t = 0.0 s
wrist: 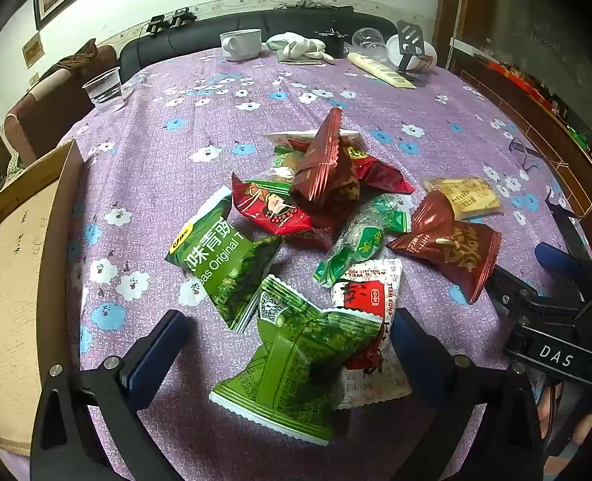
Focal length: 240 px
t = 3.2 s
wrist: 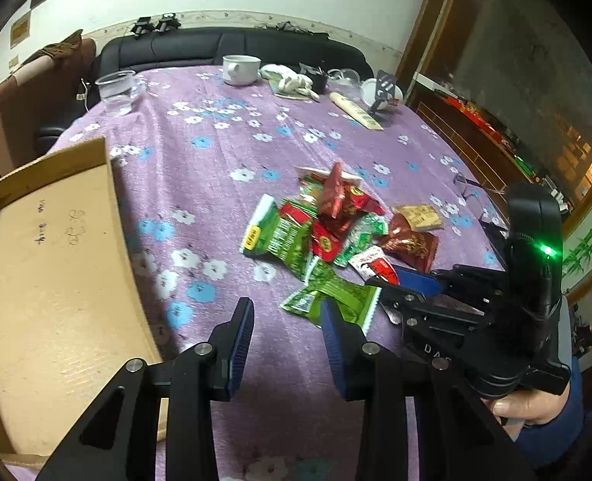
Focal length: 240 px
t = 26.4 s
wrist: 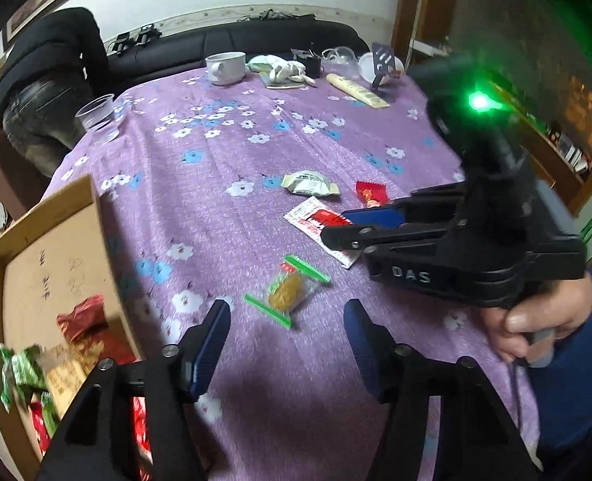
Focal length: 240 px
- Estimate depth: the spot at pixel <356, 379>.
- Somewhere near 128 mm.
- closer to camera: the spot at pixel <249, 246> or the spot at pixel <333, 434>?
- I'd say the spot at pixel <333, 434>.
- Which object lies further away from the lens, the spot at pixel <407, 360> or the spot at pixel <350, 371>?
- the spot at pixel <350, 371>
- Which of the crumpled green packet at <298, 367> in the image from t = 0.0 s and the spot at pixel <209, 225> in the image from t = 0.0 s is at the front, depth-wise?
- The crumpled green packet at <298, 367> in the image from t = 0.0 s is closer.
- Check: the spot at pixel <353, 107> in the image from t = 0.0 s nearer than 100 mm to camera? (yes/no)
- no
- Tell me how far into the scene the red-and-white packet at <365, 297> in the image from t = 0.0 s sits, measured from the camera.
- The depth is 104 mm.
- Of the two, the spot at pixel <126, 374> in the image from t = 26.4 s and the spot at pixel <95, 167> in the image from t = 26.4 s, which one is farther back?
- The spot at pixel <95, 167> in the image from t = 26.4 s, it's more distant.
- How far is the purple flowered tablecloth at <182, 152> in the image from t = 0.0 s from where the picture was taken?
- Maybe 176 mm.
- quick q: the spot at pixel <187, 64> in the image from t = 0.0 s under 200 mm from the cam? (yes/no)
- no
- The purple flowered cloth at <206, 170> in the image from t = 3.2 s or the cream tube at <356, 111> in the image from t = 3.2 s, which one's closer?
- The purple flowered cloth is closer.
